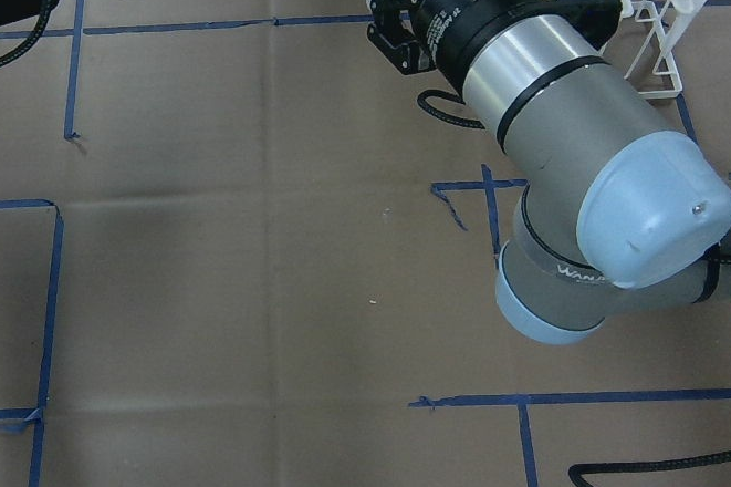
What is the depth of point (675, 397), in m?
0.77
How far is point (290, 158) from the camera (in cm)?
90.1
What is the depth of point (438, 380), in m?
0.79
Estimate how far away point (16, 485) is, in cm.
77.0
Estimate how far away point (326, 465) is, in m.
0.76
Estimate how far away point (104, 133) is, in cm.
93.3
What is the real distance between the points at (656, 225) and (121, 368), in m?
0.57
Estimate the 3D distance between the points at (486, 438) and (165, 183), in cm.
44.0
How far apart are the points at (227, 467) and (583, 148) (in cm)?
50.6
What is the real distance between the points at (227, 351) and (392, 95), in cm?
36.6
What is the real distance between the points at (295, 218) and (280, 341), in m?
0.14
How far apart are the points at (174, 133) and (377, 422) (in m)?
0.41
